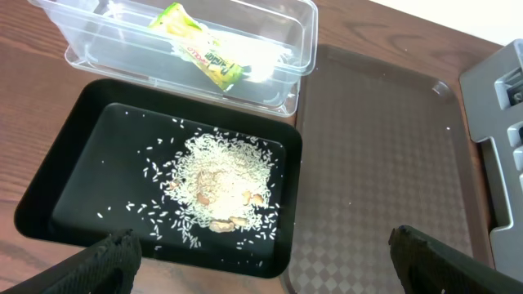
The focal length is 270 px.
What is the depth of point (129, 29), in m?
0.285
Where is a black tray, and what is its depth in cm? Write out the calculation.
Pixel: (90, 179)
Edge pixels: (48, 154), (296, 197)
Span in pixels = √((296 - 48)² + (197 - 154)²) = 252 px
True span ≈ 27.1 cm
Distance from the camera = focal length × true span / span in pixels = 270 × 27.1 / 252 = 29.0 cm
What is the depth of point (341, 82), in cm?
44.8
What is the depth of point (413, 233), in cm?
8.4
